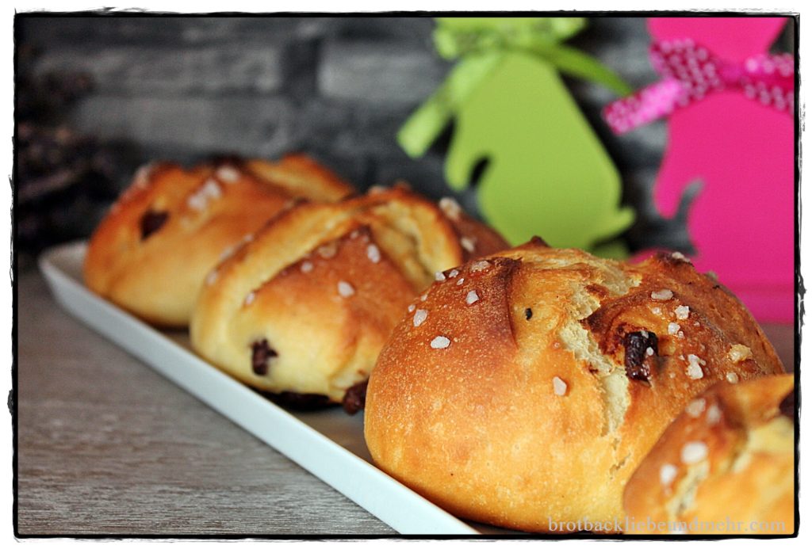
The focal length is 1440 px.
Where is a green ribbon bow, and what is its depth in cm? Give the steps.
Position in the image: (486, 56)
Edge pixels: (397, 135), (585, 25)
Size in the image = sqrt((585 - 397)^2 + (135 - 25)^2) = 218 px
True size: about 8.1 cm
Distance = focal length * true size / size in the image = 1440 * 8.1 / 218 = 53.5 cm
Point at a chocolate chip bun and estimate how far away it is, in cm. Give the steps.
Position in the image: (549, 381)
Edge pixels: (368, 446), (748, 313)
Size in the image = sqrt((748 - 368)^2 + (446 - 313)^2) = 403 px
True size: about 9.0 cm
Distance = focal length * true size / size in the image = 1440 * 9.0 / 403 = 32.2 cm
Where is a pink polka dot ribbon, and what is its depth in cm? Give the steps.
Position in the image: (703, 81)
Edge pixels: (604, 107), (794, 68)
Size in the image = sqrt((794 - 604)^2 + (107 - 68)^2) = 194 px
True size: about 6.6 cm
Distance = focal length * true size / size in the image = 1440 * 6.6 / 194 = 49.0 cm
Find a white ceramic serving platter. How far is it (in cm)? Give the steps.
Position in the image: (254, 410)
Edge pixels: (40, 268), (501, 530)
Size in the image = sqrt((501 - 40)^2 + (530 - 268)^2) = 530 px
True size: about 14.1 cm
Distance = focal length * true size / size in the image = 1440 * 14.1 / 530 = 38.3 cm
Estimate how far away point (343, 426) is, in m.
0.38
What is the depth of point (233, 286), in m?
0.41
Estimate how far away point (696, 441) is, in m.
0.29
